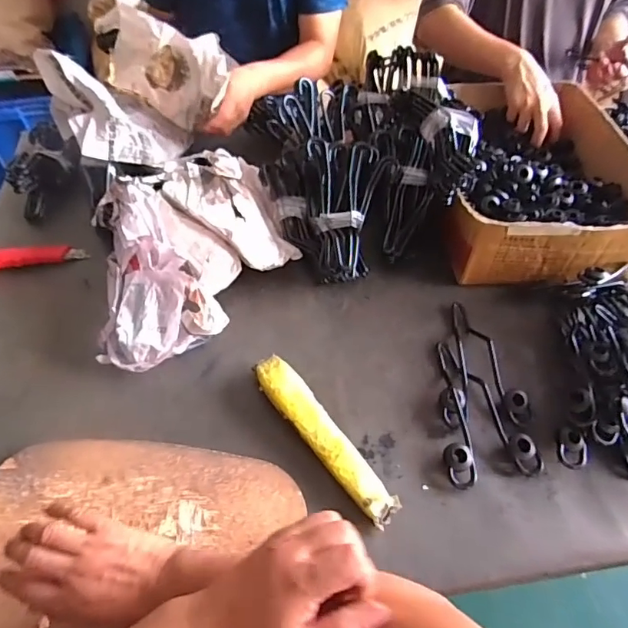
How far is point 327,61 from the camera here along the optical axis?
1005 mm

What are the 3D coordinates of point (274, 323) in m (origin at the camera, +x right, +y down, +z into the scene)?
(-0.058, 0.014, 0.711)

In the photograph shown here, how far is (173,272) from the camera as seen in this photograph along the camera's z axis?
2.096 ft

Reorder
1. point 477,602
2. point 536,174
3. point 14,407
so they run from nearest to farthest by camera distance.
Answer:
1. point 14,407
2. point 536,174
3. point 477,602

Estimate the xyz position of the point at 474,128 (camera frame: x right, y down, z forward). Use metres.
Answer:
(0.236, -0.274, 0.713)

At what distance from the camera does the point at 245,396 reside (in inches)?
25.14

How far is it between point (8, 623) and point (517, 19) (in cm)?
130.1

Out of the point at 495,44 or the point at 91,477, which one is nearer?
the point at 91,477

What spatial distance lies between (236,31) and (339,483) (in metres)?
0.946

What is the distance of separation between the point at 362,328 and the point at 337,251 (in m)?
0.119

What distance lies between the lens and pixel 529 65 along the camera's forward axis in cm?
88.4

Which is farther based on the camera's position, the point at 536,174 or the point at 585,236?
the point at 536,174

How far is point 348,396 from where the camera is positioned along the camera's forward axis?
645 mm

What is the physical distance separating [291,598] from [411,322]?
471 mm

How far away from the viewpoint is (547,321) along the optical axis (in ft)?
2.447

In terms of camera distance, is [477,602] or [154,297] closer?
[154,297]

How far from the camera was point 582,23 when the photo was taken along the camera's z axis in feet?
3.381

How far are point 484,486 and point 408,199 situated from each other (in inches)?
16.77

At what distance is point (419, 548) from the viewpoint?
0.536 meters

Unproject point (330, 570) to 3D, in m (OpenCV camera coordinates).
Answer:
(0.011, 0.176, 0.331)

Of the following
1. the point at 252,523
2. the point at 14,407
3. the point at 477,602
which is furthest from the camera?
the point at 477,602

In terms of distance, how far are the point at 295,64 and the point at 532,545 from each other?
2.967 ft

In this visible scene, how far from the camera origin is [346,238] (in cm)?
69.1
